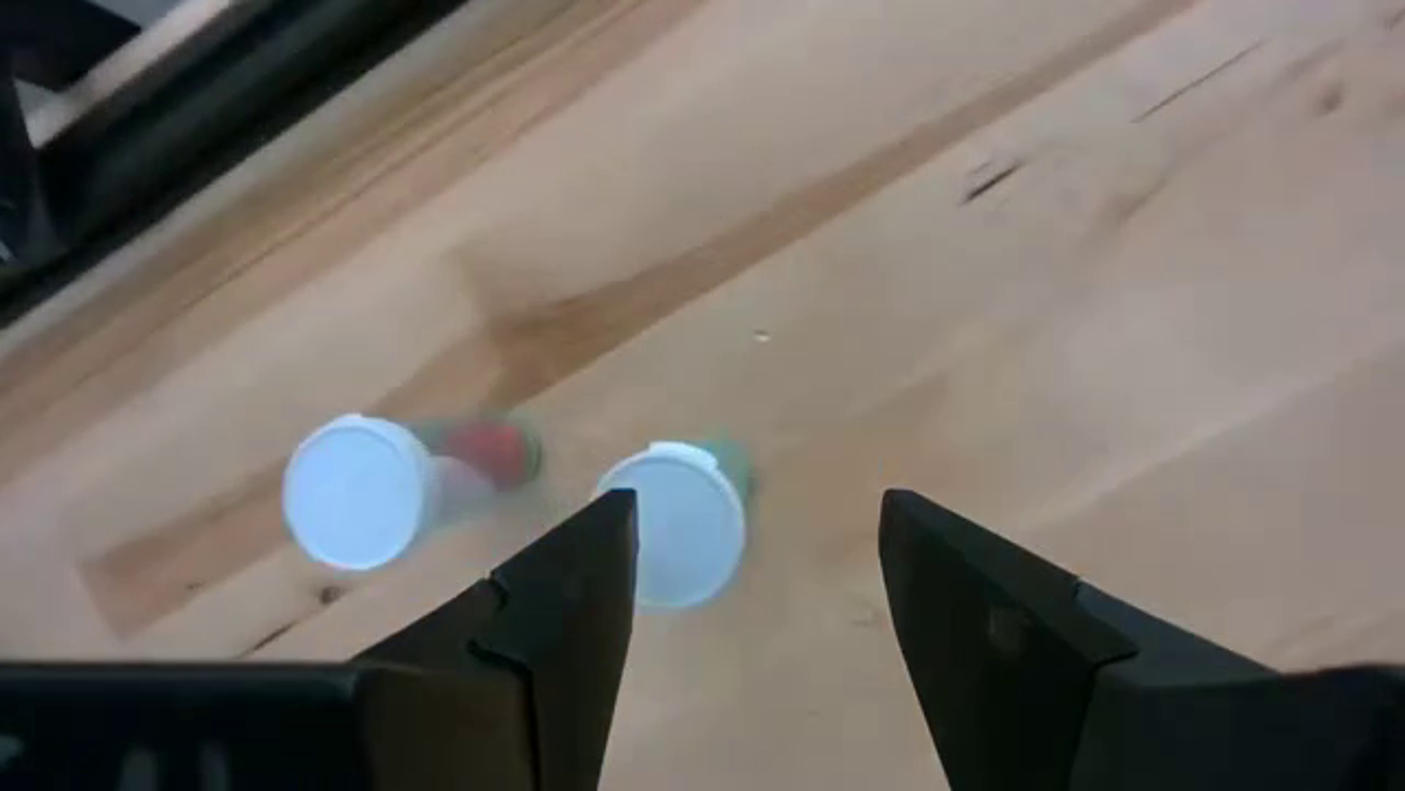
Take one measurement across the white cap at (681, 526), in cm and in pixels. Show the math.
Actual size ≈ 2.5 cm
Opposite edges: (651, 444), (707, 598)
Size in the image = √((707 - 651)² + (598 - 444)²) = 164 px
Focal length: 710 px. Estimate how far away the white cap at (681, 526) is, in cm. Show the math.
Distance from the camera = focal length × actual size / size in the image = 710 × 2.5 / 164 = 10.8 cm
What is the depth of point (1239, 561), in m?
0.156
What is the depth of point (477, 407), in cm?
17.4
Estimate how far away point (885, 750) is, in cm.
16.6
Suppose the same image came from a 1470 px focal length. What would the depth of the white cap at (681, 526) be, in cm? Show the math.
Distance from the camera = focal length × actual size / size in the image = 1470 × 2.5 / 164 = 22.4 cm
